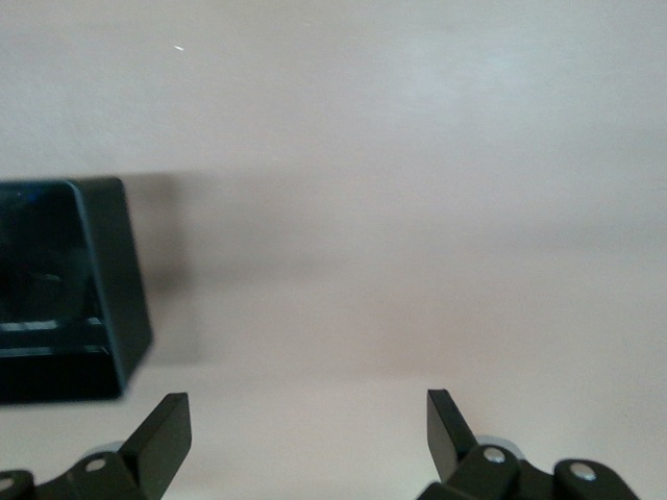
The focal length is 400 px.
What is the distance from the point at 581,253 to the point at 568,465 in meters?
0.463

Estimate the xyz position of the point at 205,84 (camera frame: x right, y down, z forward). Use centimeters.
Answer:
(-14.0, -17.9, 43.1)

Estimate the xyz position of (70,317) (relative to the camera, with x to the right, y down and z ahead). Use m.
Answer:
(-0.310, 0.077, 0.466)

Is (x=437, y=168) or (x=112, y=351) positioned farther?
(x=437, y=168)

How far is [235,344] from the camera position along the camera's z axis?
52.4 centimetres

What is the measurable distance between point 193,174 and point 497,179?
1.146ft

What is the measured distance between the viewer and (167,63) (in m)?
0.424

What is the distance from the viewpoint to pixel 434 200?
18.50 inches

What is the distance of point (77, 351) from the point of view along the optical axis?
0.476 meters

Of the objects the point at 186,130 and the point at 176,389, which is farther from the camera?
the point at 176,389

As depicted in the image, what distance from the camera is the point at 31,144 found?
44.5 cm

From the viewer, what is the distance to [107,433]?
0.564 metres

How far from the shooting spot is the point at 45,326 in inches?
18.46

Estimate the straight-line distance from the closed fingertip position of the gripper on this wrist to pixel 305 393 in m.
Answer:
0.407

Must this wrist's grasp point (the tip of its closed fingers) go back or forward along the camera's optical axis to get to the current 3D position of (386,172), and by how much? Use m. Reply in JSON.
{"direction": "forward", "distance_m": 0.296}

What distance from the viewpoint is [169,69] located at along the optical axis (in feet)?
1.397

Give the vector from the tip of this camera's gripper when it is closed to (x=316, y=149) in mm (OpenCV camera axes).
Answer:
(-11, -174, 288)

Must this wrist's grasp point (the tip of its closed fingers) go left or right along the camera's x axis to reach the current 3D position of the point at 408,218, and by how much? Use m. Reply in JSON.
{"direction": "right", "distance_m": 0.095}

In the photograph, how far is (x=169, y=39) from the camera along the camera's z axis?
41.7 cm

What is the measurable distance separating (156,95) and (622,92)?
1.662 feet

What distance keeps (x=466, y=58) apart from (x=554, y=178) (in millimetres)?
171

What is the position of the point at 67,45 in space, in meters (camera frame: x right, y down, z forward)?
(-0.281, -0.216, 0.418)

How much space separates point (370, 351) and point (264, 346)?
13.9 centimetres

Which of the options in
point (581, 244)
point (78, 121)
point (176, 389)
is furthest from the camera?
point (176, 389)

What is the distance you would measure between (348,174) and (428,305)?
19.3 centimetres

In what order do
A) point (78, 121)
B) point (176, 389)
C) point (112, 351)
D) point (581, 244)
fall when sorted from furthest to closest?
point (176, 389) > point (581, 244) > point (78, 121) > point (112, 351)

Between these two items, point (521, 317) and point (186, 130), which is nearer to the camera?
point (186, 130)
